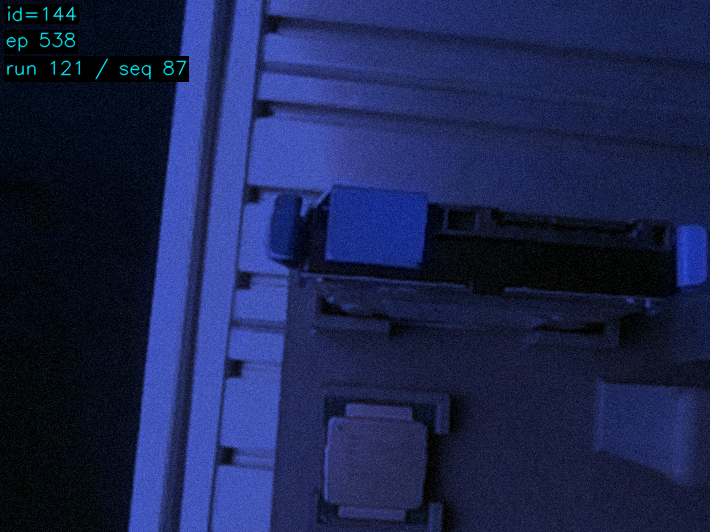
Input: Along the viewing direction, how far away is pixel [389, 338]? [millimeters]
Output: 371
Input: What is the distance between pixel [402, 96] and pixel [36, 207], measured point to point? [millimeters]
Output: 1049
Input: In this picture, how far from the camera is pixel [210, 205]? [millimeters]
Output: 397
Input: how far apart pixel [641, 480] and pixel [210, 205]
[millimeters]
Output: 233
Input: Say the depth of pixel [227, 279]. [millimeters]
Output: 388
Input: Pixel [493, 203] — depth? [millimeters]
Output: 386
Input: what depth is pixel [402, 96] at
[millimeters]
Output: 395
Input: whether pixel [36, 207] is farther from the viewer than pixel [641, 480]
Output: yes
